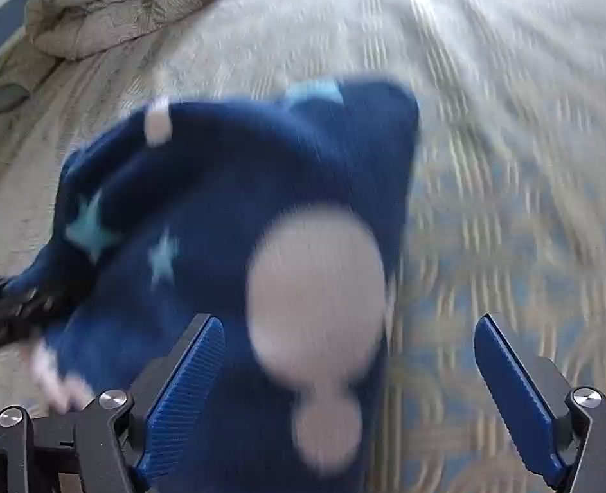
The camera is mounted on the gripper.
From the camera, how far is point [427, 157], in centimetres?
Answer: 26.8 cm
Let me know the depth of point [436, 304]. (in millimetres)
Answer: 212 mm
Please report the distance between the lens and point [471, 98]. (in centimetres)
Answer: 28.4 cm
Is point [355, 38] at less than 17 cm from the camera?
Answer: no
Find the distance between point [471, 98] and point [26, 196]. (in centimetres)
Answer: 61.3 cm
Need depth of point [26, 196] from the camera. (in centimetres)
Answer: 50.1 cm
